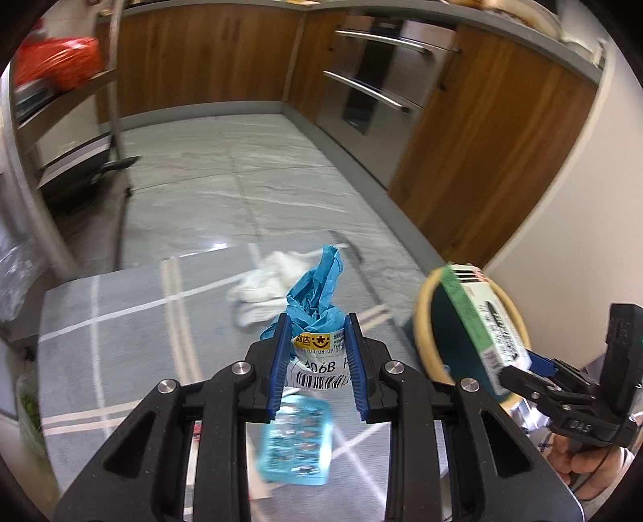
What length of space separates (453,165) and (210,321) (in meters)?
0.633

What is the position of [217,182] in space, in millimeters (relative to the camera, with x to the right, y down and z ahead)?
(-358, -289, 794)

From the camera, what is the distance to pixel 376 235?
79.1 centimetres

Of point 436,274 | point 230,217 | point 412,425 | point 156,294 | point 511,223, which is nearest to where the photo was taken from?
point 412,425

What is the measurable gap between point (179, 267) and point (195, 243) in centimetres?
34.9

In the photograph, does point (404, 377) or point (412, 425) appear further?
point (404, 377)

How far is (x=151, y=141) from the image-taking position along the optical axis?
0.911 m

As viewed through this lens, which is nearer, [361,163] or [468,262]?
[468,262]

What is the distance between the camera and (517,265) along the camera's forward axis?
355mm

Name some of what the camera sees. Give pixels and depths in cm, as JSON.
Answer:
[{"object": "blue glove", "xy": [318, 293], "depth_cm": 13.8}]

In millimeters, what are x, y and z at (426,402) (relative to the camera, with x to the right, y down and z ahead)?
(31, 40, 58)

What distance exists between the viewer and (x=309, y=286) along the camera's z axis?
0.461 feet

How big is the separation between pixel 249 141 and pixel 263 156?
0.568 ft

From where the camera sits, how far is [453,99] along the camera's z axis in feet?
1.517

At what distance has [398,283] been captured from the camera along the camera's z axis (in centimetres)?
68.2

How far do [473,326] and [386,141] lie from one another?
72.5 cm

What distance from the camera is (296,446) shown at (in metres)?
0.188

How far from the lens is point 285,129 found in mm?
1235
